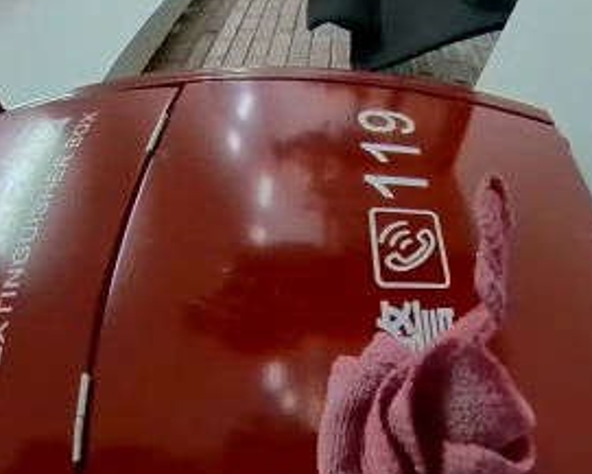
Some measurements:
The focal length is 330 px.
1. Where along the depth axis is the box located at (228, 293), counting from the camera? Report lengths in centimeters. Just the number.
14.5
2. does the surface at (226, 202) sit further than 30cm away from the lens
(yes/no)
no
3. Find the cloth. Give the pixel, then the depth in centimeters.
(411, 405), 8.1cm
